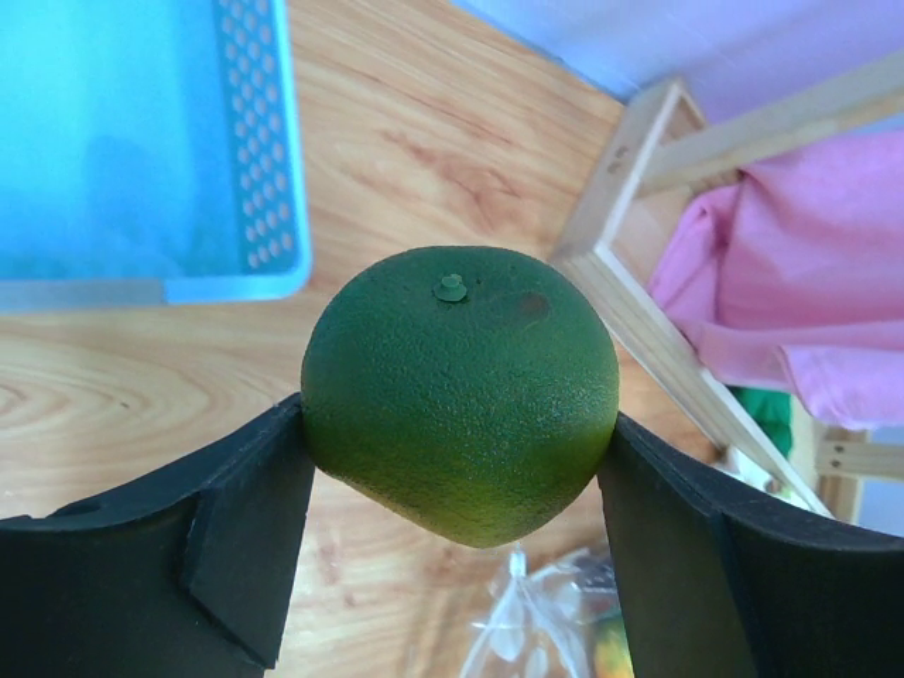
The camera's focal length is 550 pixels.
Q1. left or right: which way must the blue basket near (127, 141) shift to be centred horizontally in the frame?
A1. Right.

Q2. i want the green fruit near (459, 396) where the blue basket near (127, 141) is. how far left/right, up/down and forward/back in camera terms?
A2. 7.0 in to the left; 4.7 in up; 7.4 in forward.

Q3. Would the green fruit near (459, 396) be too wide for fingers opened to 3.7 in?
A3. No.

